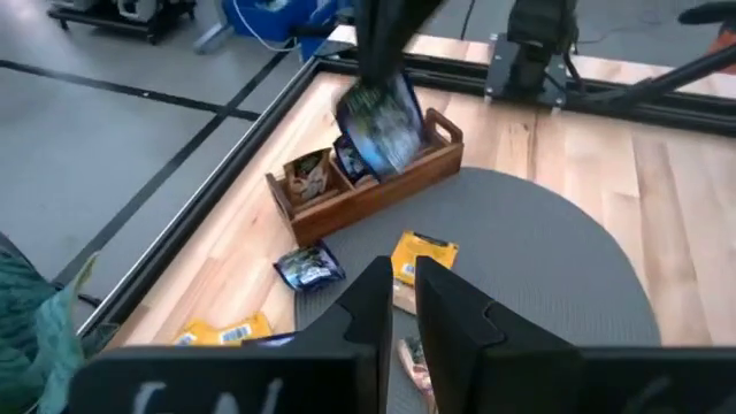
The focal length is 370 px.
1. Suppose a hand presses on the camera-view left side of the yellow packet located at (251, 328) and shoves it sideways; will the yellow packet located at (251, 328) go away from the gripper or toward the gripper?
toward the gripper
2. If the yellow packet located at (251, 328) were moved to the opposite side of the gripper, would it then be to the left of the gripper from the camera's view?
no
